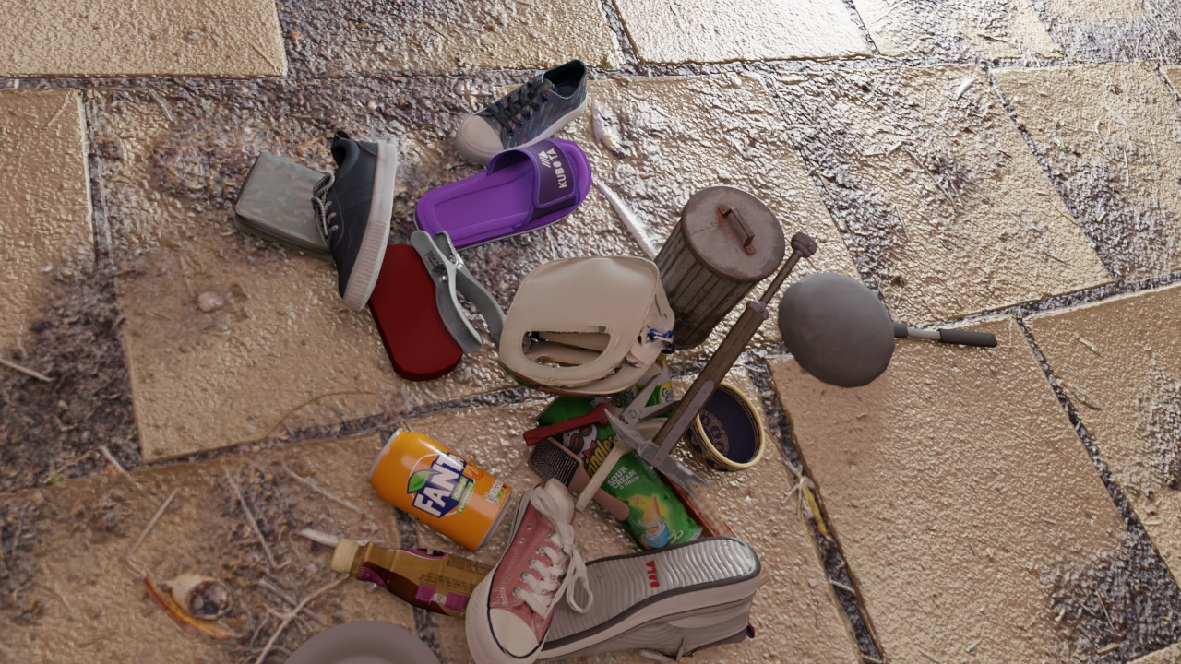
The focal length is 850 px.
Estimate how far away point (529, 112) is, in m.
1.135
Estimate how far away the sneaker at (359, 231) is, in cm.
96.3
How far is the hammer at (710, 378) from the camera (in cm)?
93.7
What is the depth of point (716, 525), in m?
0.962
